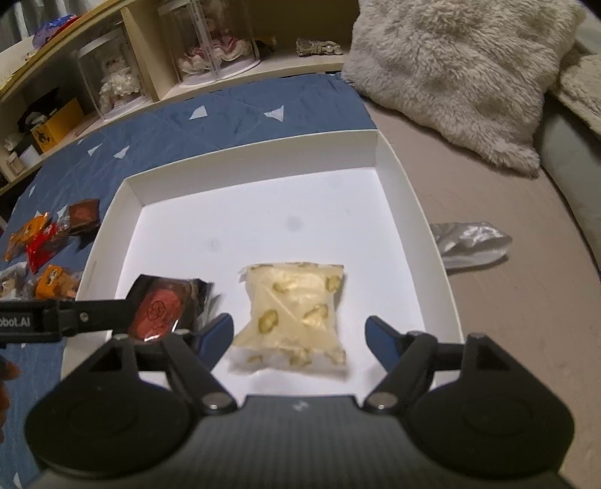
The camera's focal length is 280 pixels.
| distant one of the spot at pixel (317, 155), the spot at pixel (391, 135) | the spot at pixel (391, 135) |
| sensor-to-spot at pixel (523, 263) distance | 233 mm |
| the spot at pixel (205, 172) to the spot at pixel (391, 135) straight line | 259 mm |
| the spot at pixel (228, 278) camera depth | 251 mm |
